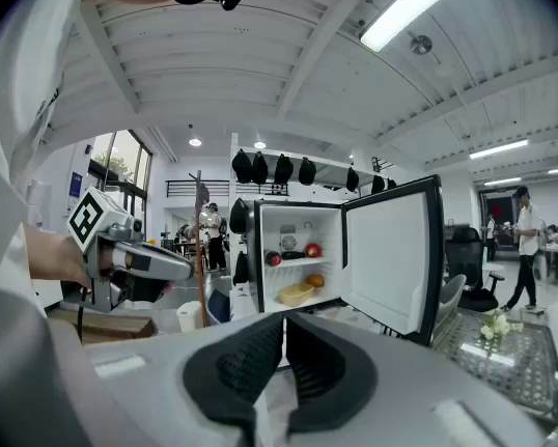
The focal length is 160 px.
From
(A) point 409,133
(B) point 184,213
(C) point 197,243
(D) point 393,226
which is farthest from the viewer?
(B) point 184,213

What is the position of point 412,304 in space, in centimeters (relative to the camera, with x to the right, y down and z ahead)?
(33.9, 20.1, 29.0)

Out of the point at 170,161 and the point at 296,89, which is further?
the point at 170,161

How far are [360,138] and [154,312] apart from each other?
4.157m

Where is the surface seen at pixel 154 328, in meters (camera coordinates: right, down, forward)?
(-1.479, 1.189, 1.316)

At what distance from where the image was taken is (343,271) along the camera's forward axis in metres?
0.608

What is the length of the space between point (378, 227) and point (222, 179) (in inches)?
251.62

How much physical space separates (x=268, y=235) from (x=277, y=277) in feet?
0.746

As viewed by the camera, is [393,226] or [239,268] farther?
[239,268]

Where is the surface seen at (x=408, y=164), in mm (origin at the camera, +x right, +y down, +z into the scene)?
(3177, -1530, 3105)

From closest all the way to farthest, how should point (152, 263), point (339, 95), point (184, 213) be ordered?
point (152, 263) < point (339, 95) < point (184, 213)

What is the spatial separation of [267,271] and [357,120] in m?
2.817

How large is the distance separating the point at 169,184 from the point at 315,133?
621.3 centimetres

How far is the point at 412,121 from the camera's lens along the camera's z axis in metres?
1.881

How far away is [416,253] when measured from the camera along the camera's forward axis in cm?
33.5

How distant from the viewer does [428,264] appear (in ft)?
0.954

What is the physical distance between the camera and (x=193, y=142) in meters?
5.055

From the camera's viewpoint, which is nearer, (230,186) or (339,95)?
(230,186)

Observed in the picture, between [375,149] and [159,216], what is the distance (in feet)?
23.440

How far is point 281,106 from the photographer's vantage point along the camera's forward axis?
70.04 inches

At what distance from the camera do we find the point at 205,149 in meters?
5.672

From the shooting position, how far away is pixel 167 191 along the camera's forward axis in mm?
5643

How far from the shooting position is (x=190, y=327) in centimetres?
121.8
